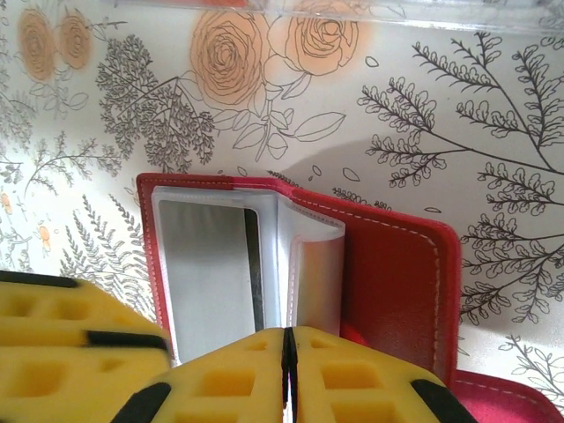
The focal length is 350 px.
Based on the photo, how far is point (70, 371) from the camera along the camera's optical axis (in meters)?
0.078

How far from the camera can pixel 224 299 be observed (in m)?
0.145

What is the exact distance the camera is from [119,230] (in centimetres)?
20.2

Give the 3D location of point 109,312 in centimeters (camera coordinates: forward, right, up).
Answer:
(9.9, -5.1, -2.9)

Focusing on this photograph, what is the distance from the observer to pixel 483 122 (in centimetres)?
9.7

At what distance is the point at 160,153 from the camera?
0.168m

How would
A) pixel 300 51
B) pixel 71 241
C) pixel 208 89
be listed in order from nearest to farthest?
pixel 300 51, pixel 208 89, pixel 71 241

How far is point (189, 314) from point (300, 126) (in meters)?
0.100

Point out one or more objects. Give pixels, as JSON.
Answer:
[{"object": "clear plastic tray", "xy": [397, 13]}]

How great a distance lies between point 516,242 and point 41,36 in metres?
0.256

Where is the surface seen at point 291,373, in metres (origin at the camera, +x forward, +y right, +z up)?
(0.085, 0.002, -0.040)

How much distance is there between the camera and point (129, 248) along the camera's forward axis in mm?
202

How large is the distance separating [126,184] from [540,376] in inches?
7.72

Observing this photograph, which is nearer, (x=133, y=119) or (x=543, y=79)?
(x=543, y=79)

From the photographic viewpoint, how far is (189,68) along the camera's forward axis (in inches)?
5.79

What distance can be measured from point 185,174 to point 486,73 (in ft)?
0.411

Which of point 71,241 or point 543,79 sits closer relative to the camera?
point 543,79

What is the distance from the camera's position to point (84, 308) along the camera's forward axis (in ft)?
0.327
